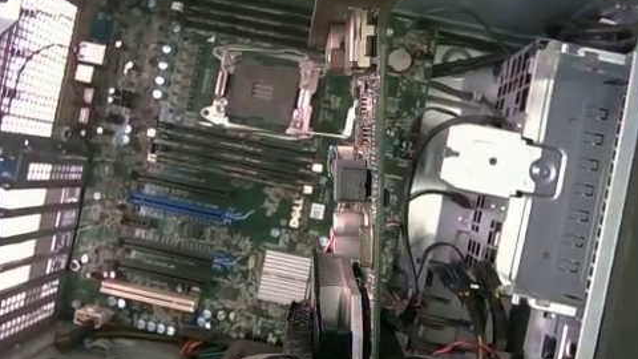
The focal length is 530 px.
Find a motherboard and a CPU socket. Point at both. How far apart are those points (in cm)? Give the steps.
Motherboard: at (214, 124), depth ≈ 46.9 cm
CPU socket: at (265, 87), depth ≈ 46.8 cm
Offset in the image plane ≈ 5.6 cm
Depth offset = 46.9 − 46.8 = 0.1 cm
Total distance = √(offset in the image plane² + depth offset²) = √(5.6² + 0.1²) = 5.6 cm
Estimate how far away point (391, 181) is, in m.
0.465
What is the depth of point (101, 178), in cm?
47.4
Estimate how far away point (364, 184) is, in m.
0.140
